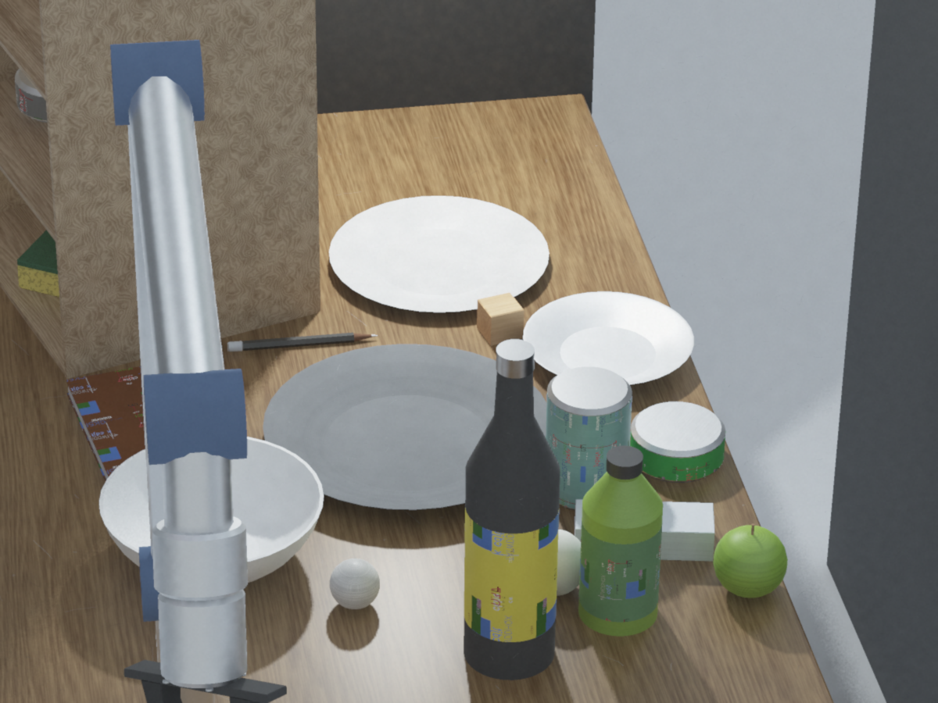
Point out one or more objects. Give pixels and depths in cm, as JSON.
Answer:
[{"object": "plate", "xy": [610, 335], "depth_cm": 316.8}, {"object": "cube", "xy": [499, 319], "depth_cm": 314.3}]

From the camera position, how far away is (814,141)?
485.6 centimetres

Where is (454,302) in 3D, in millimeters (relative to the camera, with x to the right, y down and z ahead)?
(-14, -47, 3199)

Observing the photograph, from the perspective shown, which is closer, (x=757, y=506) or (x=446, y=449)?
(x=446, y=449)

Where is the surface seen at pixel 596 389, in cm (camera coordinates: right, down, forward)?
(11.1, 3.3, 290.3)

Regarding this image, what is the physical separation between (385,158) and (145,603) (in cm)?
102.5

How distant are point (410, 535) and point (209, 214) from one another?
38.7cm

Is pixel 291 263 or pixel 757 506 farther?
pixel 757 506

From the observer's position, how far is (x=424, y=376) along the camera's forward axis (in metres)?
3.09

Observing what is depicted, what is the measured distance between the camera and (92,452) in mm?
3006

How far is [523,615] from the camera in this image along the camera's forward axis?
270.7 cm

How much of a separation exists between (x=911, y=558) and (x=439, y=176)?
2.261 feet

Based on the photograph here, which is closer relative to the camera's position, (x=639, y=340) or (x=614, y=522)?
(x=614, y=522)

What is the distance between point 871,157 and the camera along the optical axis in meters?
3.66

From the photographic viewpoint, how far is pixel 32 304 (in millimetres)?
3201

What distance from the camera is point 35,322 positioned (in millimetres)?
3175

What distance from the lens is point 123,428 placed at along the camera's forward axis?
9.879ft

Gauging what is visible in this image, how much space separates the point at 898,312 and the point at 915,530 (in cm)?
23.7
